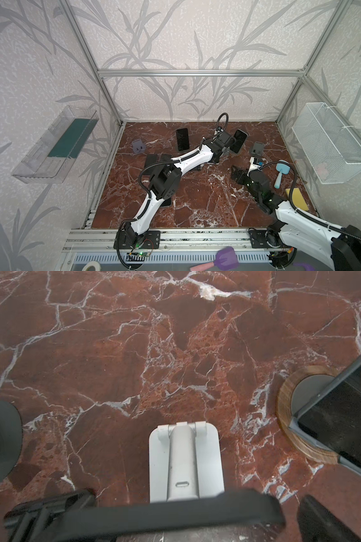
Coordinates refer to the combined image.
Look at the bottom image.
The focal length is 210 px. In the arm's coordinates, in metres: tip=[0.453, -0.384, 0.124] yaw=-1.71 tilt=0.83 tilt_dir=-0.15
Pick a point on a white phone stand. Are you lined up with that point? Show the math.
White phone stand: pixel (186, 461)
Going straight down, the gripper lands at: (195, 510)
Error right in the image ≈ -0.005 m
Error up in the image ≈ 0.023 m
Image right, in the arm's axes = (cos(yaw), sin(yaw)) = (cos(-1.71), sin(-1.71)) = (-0.139, -0.990)
Image up, in the arm's axes = (-sin(yaw), cos(yaw)) = (0.990, -0.139)
Move = error right * image right + error up * image up = -0.005 * (-0.139, -0.990) + 0.023 * (0.990, -0.139) = (0.023, 0.002) m
New position = tip + move = (0.453, -0.384) + (0.023, 0.002) = (0.476, -0.382) m
Distance to move = sqrt(0.023^2 + 0.002^2) = 0.023 m
Lined up (within 0.02 m)? 0.023 >= 0.02, so no
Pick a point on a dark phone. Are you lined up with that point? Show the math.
Dark phone: pixel (158, 513)
Going straight down, the gripper lands at: (195, 510)
Error right in the image ≈ -0.011 m
Error up in the image ≈ 0.005 m
Image right, in the arm's axes = (cos(yaw), sin(yaw)) = (cos(-1.71), sin(-1.71)) = (-0.139, -0.990)
Image up, in the arm's axes = (-sin(yaw), cos(yaw)) = (0.990, -0.139)
Move = error right * image right + error up * image up = -0.011 * (-0.139, -0.990) + 0.005 * (0.990, -0.139) = (0.006, 0.010) m
New position = tip + move = (0.453, -0.384) + (0.006, 0.010) = (0.459, -0.374) m
Distance to move = sqrt(0.006^2 + 0.010^2) = 0.012 m
Lined up (within 0.02 m)? 0.012 < 0.02, so yes
